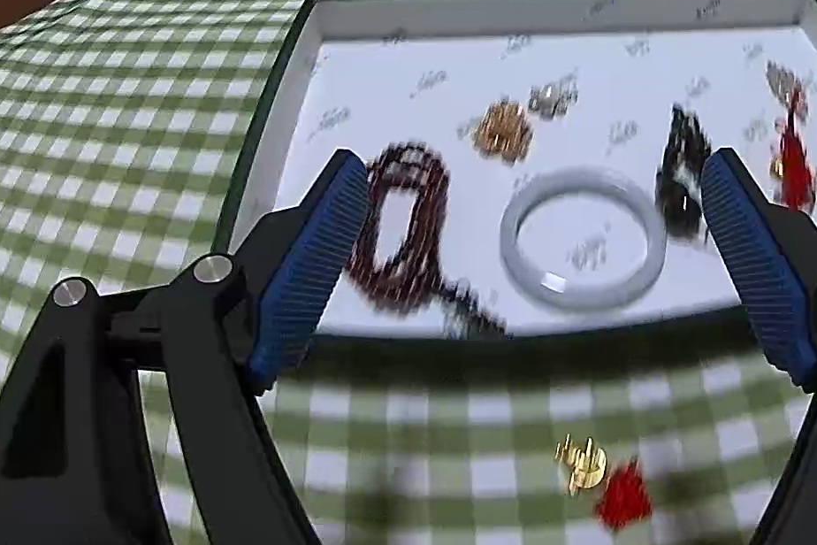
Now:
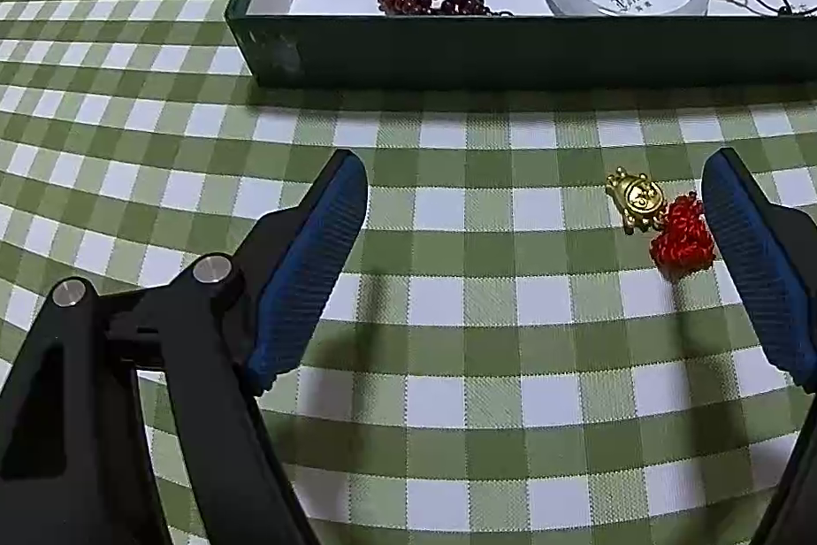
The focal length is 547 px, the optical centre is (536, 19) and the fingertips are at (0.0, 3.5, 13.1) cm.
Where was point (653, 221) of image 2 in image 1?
[596, 490]
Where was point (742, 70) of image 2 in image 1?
[691, 333]
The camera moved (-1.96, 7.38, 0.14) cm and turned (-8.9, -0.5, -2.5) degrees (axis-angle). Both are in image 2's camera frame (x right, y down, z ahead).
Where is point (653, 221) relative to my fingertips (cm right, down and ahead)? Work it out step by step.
Same point in image 1: (596, 490)
Lens distortion: too large to triangulate
Depth by eye ≈ 15.2 cm
Right of the camera ≈ 3.5 cm
Down from the camera ≈ 6.0 cm
From the fingertips = (right, down, depth) - fingertips = (3.5, 6.0, 15.2) - (0.0, 3.5, 13.1) = (3.5, 2.5, 2.1) cm
Between the fingers? no
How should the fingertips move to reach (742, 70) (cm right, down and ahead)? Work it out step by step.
Same point in image 1: (691, 333)
Lens distortion: too large to triangulate
Depth by eye ≈ 18.9 cm
Right of the camera ≈ 7.5 cm
Down from the camera ≈ 1.9 cm
From the fingertips = (right, down, depth) - fingertips = (7.5, 1.9, 18.9) - (0.0, 3.5, 13.1) = (7.5, -1.6, 5.8) cm
Between the fingers? no
